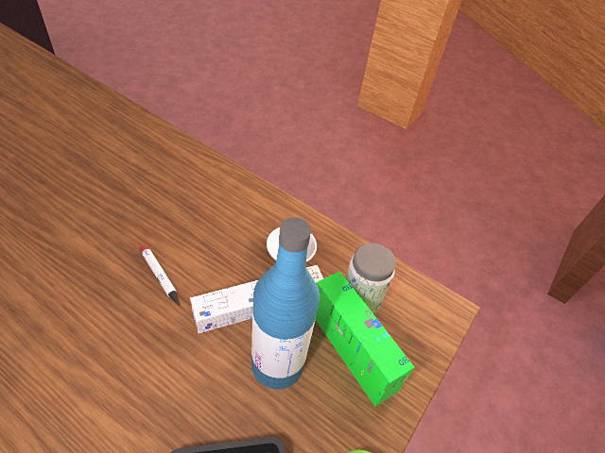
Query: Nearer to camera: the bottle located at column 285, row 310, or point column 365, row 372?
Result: the bottle located at column 285, row 310
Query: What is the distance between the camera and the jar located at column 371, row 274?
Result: approx. 63.6 centimetres
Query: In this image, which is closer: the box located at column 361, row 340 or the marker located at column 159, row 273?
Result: the box
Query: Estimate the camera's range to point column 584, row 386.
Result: approx. 158.9 centimetres
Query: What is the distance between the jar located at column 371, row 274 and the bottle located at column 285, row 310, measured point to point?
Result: approx. 19.1 centimetres
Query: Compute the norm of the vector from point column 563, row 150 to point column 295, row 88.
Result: approx. 152.8 centimetres
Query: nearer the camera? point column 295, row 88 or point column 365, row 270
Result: point column 365, row 270
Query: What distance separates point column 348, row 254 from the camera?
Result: approx. 80.2 centimetres
